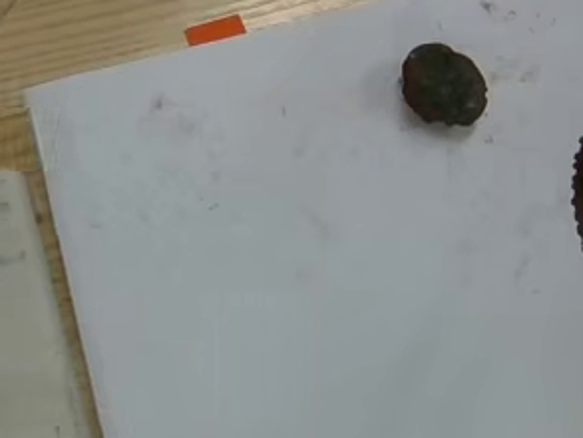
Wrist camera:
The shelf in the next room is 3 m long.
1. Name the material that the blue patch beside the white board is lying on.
The patch is orange, on wood
2. If you stretched a string from the point at (544,281) straight to the white sheet at (347,341), how long would it be, in cm? Leave out the unit.
6.5
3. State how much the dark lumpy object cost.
I can't tell its cost from a photo.
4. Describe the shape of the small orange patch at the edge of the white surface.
Roughly rectangular
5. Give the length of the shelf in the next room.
The shelf in the next room is 3 m long.
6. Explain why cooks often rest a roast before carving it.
Resting lets the juices settle so the meat stays moist when it's cut.
